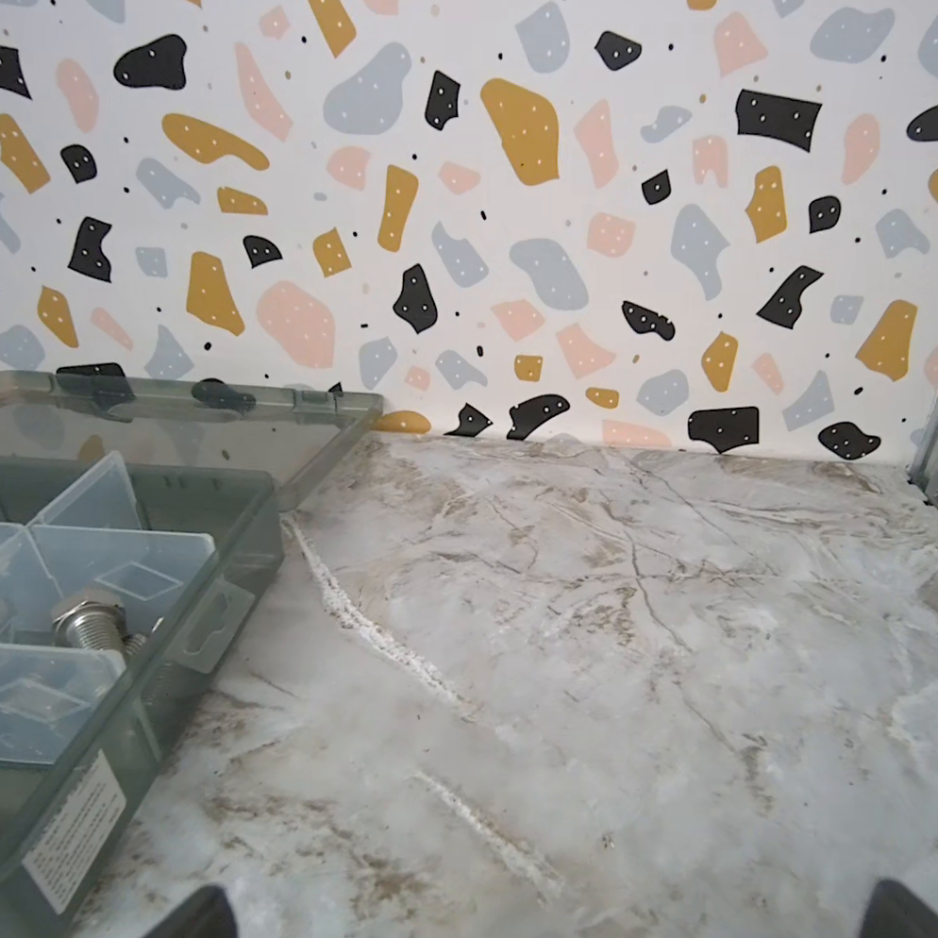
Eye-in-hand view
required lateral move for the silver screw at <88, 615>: left
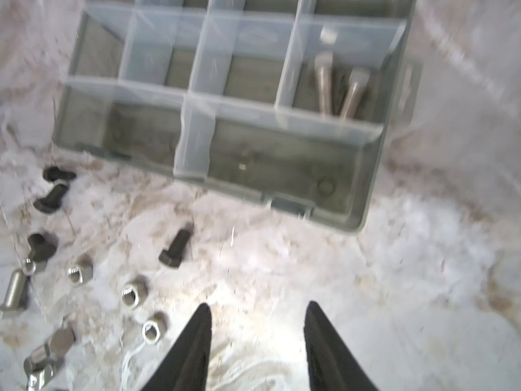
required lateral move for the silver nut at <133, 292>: left
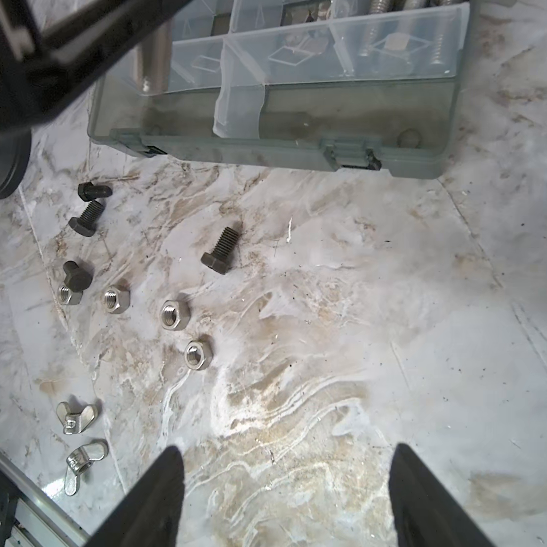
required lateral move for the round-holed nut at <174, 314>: left
